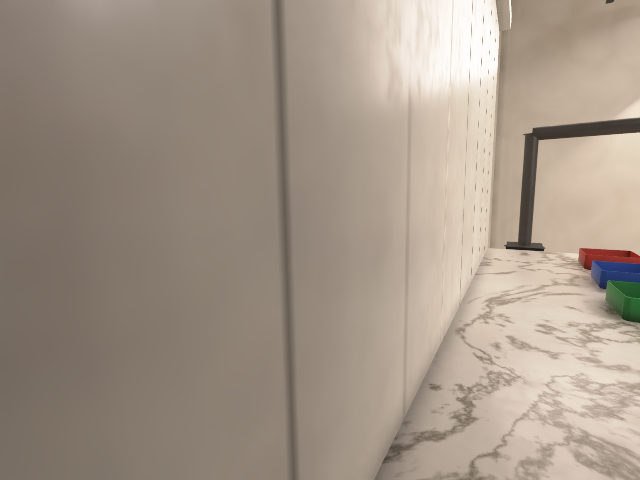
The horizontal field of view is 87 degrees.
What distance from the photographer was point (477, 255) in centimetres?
108.7

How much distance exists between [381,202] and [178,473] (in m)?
0.228

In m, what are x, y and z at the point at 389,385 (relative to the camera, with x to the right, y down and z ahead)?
(0.070, 0.146, 0.338)

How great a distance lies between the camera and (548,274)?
1.034 meters

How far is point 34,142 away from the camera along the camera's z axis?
3.15 inches

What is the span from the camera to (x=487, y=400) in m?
0.428

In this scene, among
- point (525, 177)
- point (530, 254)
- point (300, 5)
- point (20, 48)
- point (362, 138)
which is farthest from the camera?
point (525, 177)

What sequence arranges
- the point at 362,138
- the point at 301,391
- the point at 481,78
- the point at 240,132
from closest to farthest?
1. the point at 240,132
2. the point at 301,391
3. the point at 362,138
4. the point at 481,78

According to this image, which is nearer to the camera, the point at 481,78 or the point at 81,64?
the point at 81,64

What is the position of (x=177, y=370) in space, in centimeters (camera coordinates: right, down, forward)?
(-5.0, 4.6, 11.9)

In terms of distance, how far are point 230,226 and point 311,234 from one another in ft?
0.208

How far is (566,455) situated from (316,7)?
45.2cm

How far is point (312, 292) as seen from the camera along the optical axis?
196 mm

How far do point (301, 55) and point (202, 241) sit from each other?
0.368ft

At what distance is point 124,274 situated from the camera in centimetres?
10.0

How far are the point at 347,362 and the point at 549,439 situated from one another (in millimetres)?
282

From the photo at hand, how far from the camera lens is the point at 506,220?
9.259ft

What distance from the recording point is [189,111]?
0.383 ft

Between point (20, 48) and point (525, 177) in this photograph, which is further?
point (525, 177)

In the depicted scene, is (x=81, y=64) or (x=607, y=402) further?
(x=607, y=402)

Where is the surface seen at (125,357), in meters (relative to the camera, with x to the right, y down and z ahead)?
(-0.059, 0.036, 0.102)

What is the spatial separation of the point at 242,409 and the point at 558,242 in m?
3.164

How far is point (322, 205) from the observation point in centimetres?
20.1
